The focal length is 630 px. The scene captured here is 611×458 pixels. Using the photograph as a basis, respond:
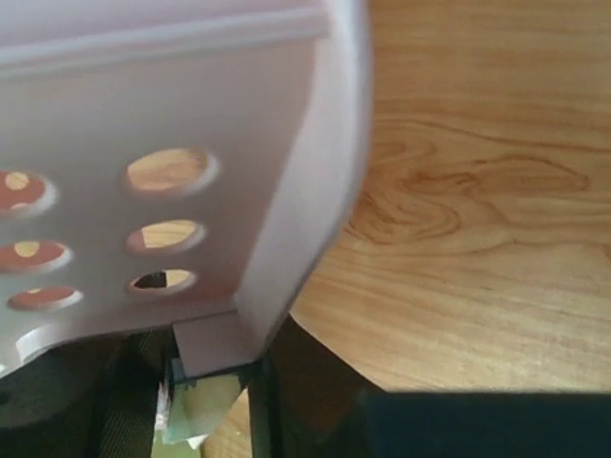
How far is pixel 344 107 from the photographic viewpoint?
0.061 meters

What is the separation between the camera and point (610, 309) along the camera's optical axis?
171mm

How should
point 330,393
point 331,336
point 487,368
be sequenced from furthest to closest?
point 331,336
point 487,368
point 330,393

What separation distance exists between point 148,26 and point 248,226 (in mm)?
34

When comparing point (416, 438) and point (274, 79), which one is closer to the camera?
point (416, 438)

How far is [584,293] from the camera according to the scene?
0.175m

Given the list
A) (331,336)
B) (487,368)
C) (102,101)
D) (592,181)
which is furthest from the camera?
(331,336)

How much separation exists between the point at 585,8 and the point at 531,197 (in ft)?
0.166

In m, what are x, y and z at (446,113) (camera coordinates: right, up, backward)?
(0.042, 0.035, -0.193)

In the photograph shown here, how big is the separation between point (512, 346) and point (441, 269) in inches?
1.18

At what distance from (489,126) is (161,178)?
0.441ft

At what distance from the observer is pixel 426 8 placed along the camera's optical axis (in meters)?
0.192

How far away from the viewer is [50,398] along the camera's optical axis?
0.236ft

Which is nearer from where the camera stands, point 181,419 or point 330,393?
point 330,393

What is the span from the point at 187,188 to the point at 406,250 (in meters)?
0.144

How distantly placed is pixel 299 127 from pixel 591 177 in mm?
127

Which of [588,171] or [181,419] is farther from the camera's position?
[588,171]

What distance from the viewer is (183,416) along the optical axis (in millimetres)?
120

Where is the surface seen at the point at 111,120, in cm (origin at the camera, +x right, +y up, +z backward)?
(-1.9, 1.0, -5.8)

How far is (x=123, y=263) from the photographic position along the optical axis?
8.2 cm

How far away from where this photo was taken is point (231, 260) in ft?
0.293

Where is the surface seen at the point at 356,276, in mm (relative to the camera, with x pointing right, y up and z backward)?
(17, -16, -223)

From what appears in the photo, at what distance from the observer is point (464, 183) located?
192 mm
